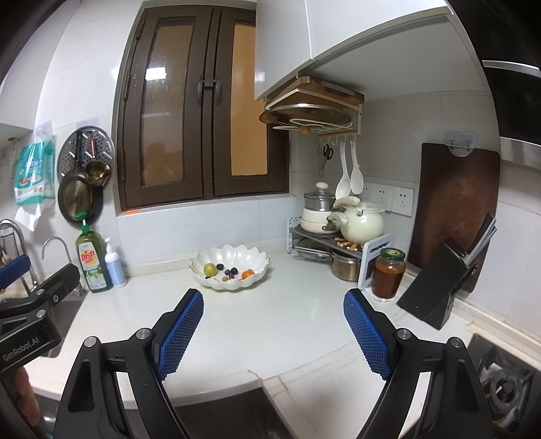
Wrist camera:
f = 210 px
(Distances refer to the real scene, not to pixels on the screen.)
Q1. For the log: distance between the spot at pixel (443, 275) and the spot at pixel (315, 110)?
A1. about 58.1 centimeters

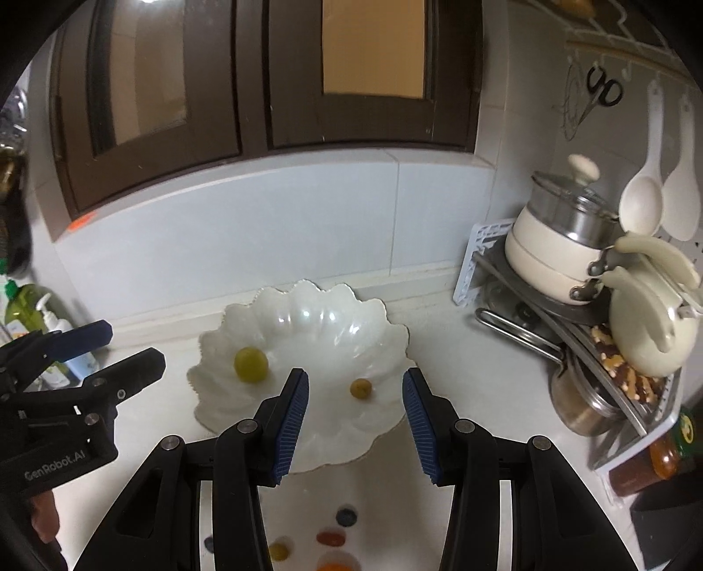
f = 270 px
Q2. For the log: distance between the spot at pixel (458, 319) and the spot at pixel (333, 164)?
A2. about 33.1 centimeters

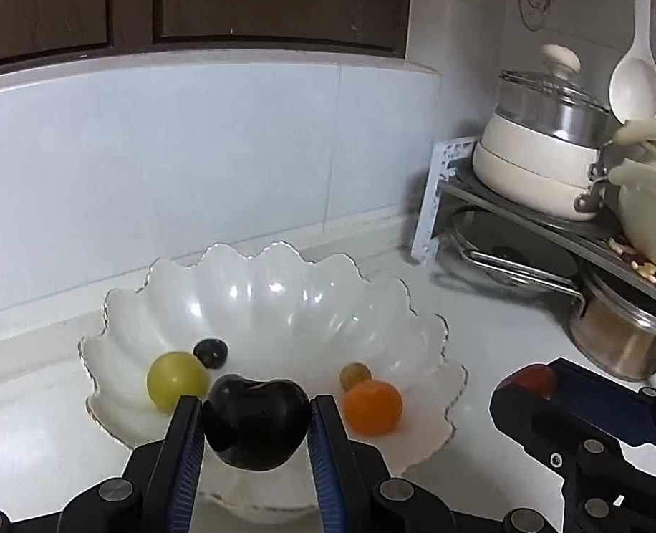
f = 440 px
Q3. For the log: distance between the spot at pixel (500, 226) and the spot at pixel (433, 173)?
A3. about 19.2 centimeters

